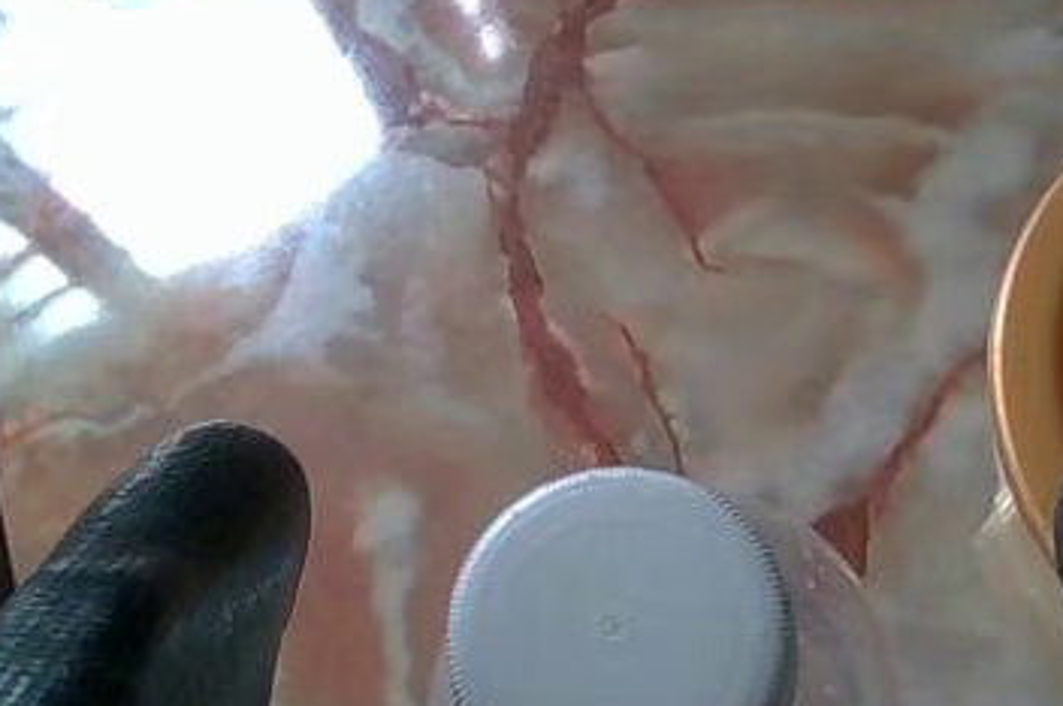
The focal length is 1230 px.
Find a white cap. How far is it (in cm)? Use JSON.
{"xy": [617, 623], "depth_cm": 9.7}
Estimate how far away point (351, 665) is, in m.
0.24
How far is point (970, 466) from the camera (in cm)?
23.0
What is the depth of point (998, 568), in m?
0.22
